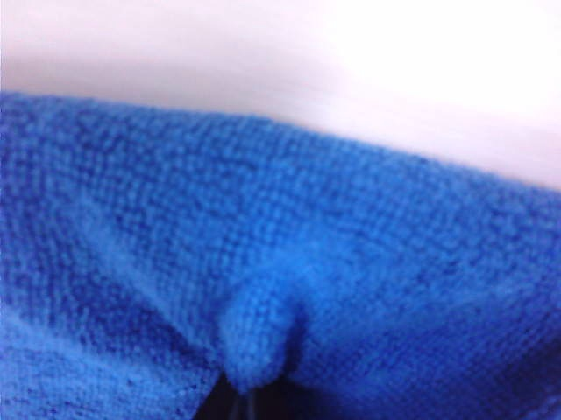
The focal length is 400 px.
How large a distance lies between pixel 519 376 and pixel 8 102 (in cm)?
11.4

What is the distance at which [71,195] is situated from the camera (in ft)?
0.253

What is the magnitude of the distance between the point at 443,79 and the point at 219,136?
0.042m

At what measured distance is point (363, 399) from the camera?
87 millimetres

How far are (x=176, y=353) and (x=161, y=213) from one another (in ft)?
0.114

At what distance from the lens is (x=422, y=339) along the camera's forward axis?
0.271 feet

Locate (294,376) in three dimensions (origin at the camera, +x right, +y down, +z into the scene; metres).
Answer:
(0.002, 0.037, 0.088)

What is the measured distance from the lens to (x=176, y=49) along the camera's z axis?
0.240 feet

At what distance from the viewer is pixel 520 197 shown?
0.073 meters

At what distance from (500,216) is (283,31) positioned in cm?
5.1

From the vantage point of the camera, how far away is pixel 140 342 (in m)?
0.090

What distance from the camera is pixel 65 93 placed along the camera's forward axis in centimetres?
7.9

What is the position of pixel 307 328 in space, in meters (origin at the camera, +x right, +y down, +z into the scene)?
(0.004, 0.025, 0.082)

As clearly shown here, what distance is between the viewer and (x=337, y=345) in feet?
0.274

